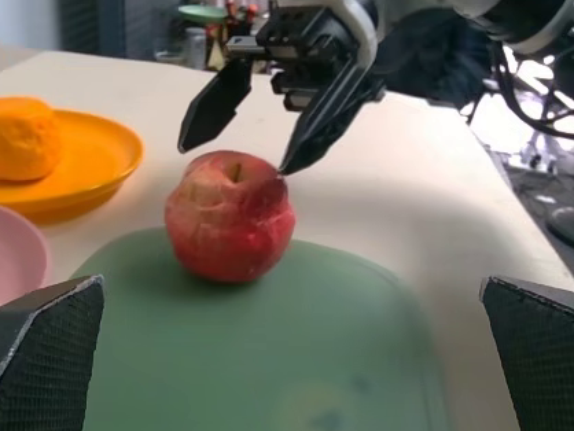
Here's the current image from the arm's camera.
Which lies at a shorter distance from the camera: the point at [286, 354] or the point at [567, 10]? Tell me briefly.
The nearer one is the point at [286, 354].
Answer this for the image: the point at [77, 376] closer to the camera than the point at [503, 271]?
Yep
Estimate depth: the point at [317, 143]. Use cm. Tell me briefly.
Looks like 29.9 cm.
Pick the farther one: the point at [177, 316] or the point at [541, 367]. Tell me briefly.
The point at [177, 316] sits farther back.
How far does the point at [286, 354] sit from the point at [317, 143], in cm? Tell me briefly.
approx 11.4 cm
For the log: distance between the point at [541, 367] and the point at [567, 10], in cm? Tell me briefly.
Roughly 34.9 cm in a straight line.
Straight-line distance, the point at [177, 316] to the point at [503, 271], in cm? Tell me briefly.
Around 22.9 cm.
